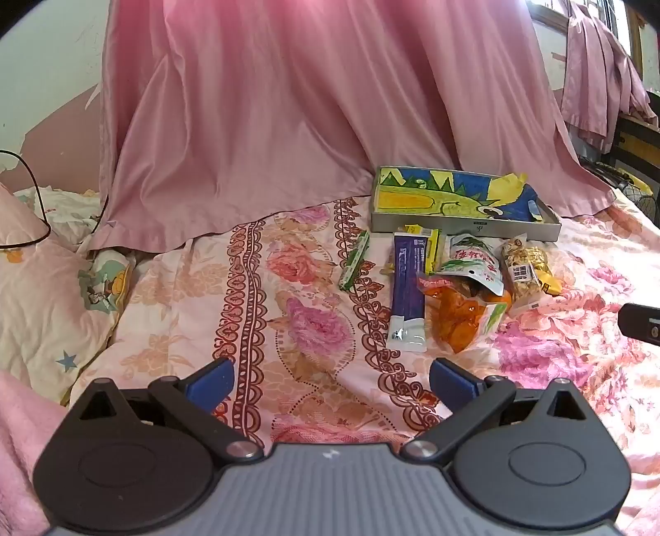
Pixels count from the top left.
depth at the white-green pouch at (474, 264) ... 36.6 centimeters.
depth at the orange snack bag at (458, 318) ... 29.6 centimeters.
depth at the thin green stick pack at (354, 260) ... 42.7 centimeters.
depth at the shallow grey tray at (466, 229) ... 47.1 centimeters.
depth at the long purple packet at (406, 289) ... 35.8 centimeters.
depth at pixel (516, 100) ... 54.2 centimeters.
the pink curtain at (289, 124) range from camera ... 63.9 centimeters.
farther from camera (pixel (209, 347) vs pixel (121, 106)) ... Pixel (121, 106).
